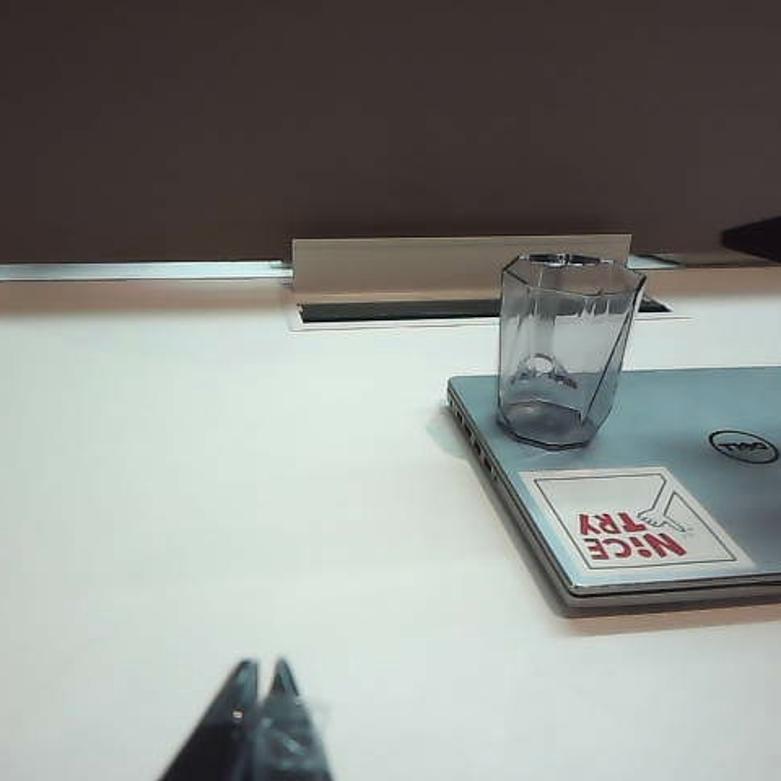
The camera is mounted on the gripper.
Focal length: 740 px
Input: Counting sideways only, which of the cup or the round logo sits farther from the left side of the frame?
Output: the round logo
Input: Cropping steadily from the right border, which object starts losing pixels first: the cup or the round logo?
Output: the round logo
